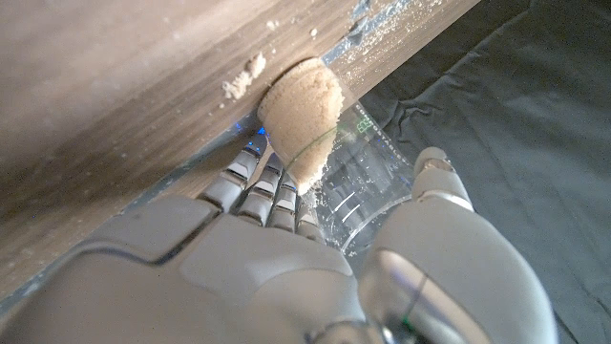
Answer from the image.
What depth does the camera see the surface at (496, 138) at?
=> 18.9 inches
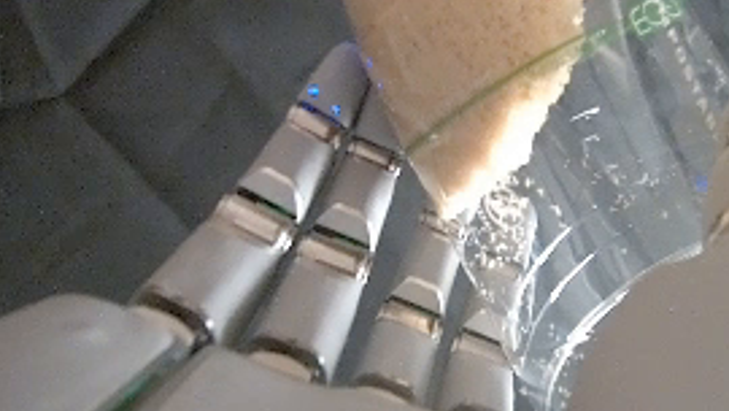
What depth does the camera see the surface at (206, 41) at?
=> 17.6 inches
